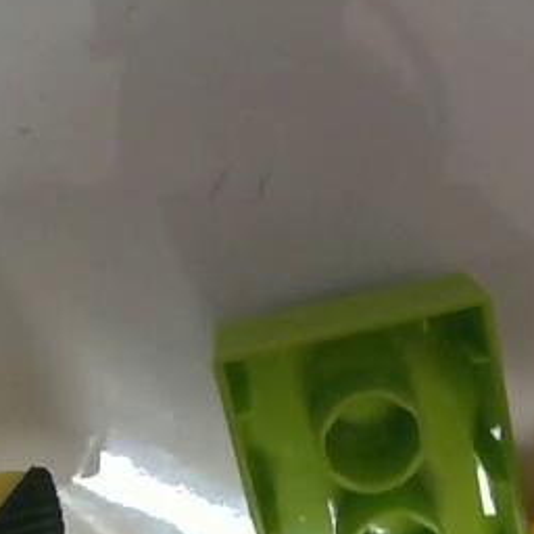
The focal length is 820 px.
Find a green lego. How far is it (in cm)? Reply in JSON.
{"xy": [366, 403], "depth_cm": 9.9}
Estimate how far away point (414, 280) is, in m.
0.104
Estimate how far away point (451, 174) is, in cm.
10.1
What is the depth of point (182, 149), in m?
0.098
